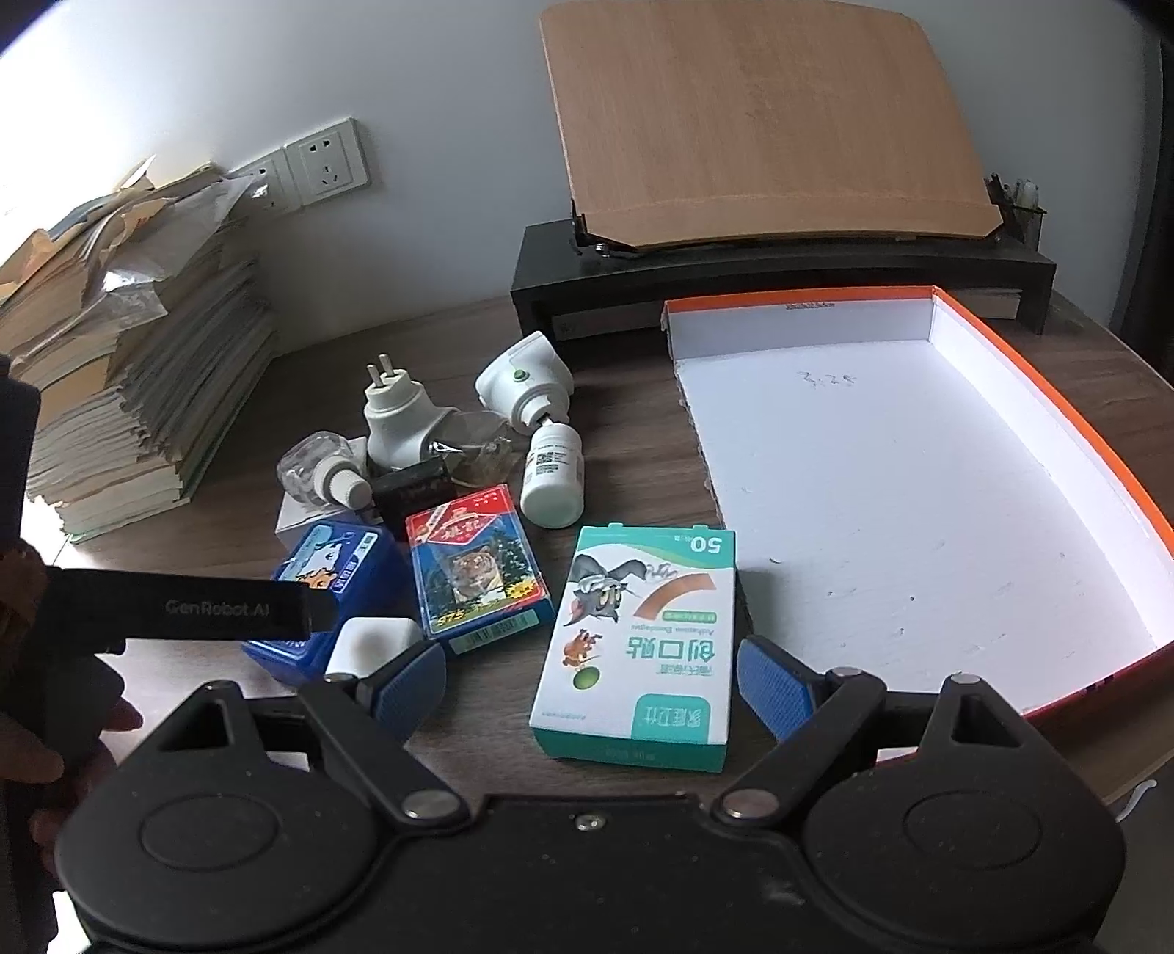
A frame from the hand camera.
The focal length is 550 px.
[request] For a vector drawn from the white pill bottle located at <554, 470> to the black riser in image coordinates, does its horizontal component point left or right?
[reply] Right.
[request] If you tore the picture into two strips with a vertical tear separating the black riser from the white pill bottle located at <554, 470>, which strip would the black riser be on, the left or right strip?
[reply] Right.
